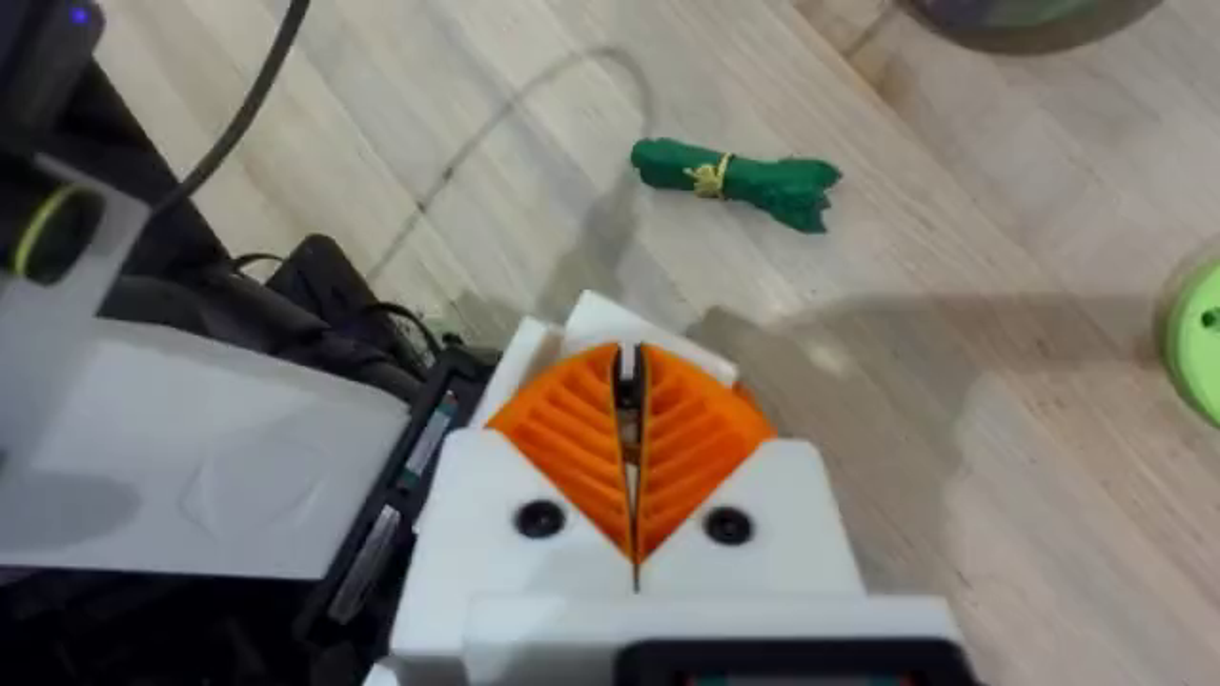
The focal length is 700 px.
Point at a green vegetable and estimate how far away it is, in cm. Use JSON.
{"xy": [734, 176], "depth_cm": 34.4}
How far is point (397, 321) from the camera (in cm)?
43.0
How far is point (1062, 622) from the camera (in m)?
0.323
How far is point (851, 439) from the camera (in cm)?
35.1
